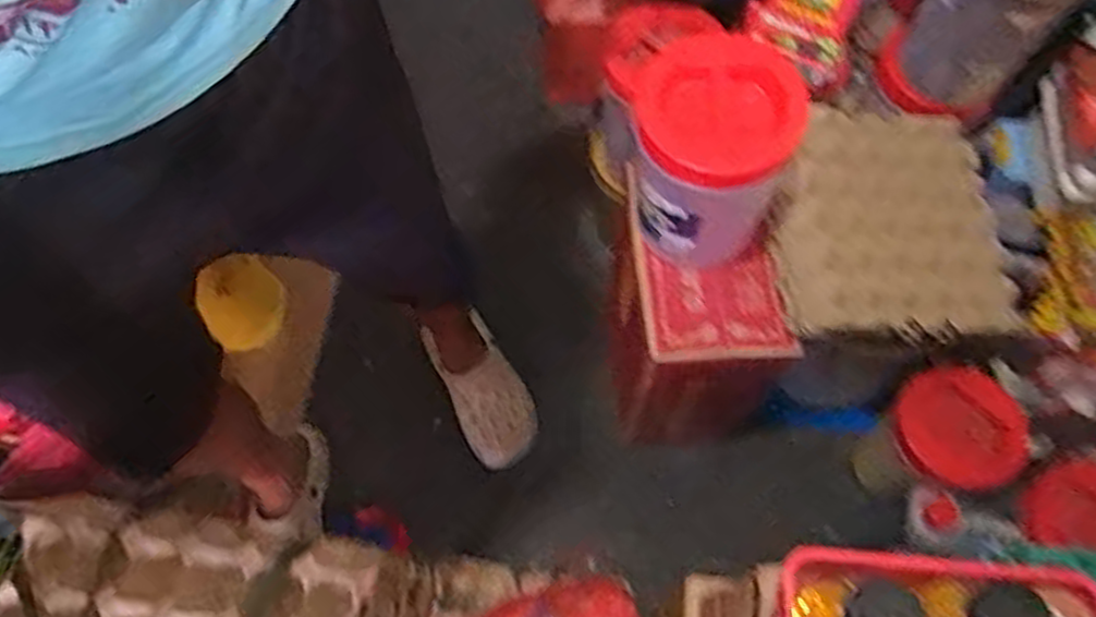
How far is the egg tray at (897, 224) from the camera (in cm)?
93.1
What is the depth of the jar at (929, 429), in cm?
108.3
